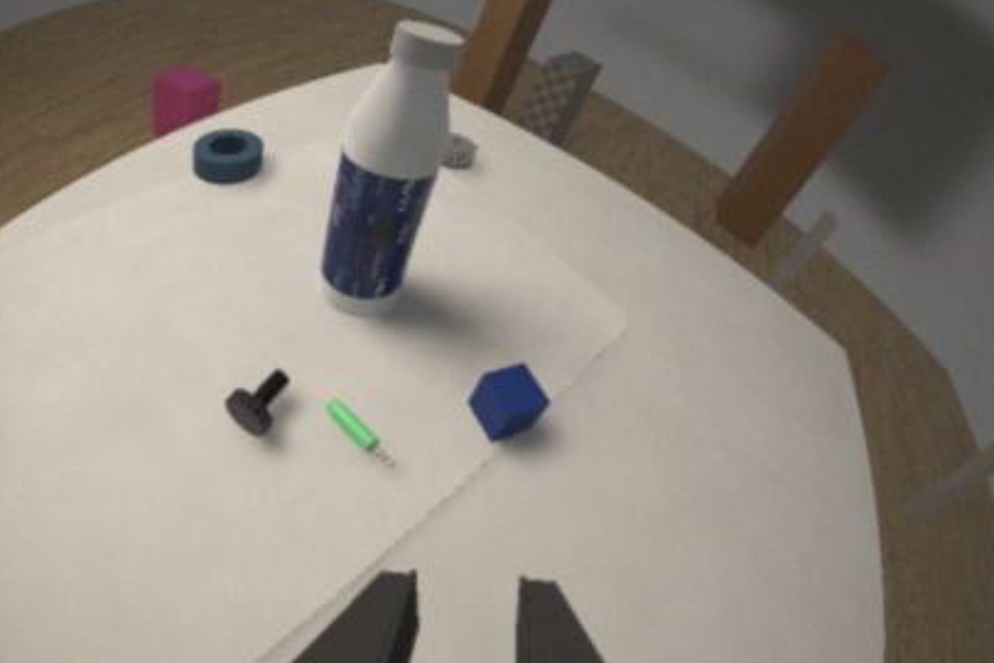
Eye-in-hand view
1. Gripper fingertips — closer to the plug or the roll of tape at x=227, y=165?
The plug.
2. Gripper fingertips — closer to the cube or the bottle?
The cube.
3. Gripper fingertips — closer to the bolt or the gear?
The bolt.
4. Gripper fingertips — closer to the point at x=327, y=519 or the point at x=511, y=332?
The point at x=327, y=519.
